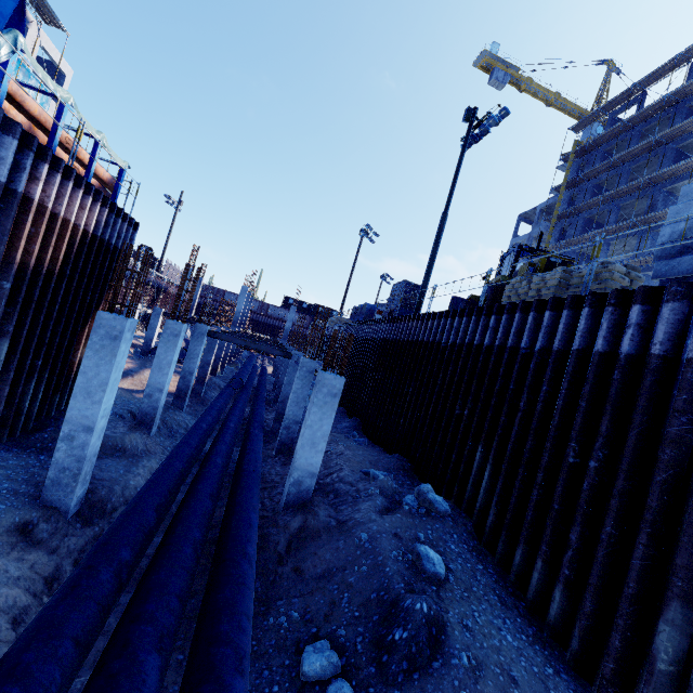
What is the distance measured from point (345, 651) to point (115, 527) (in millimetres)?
3920

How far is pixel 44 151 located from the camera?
25.6 feet

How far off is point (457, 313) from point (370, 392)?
7935 mm

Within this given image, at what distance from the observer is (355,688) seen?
4.76 meters

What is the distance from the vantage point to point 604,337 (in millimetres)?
6520

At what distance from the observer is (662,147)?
1283 inches

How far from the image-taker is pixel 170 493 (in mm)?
6668

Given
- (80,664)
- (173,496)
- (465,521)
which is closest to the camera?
(80,664)

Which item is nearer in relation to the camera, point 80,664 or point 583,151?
point 80,664

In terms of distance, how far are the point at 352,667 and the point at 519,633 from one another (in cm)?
288

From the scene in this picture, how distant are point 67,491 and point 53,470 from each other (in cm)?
53

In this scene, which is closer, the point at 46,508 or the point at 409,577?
the point at 409,577

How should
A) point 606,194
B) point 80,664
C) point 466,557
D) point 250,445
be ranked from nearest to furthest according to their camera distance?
point 80,664
point 466,557
point 250,445
point 606,194

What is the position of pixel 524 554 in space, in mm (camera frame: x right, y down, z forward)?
(3538, 4140, 6883)

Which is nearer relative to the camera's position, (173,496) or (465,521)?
(173,496)

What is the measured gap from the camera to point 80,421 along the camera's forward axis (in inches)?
290

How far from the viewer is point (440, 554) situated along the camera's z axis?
708 cm

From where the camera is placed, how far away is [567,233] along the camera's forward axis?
134ft

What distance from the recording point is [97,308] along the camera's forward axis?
12148 millimetres

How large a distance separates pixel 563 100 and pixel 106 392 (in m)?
76.0

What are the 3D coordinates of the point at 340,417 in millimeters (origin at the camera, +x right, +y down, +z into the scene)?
(-358, 4266, 20844)

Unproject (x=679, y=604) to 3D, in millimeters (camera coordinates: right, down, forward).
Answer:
(4309, 3342, 4484)

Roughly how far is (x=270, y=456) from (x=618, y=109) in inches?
2054
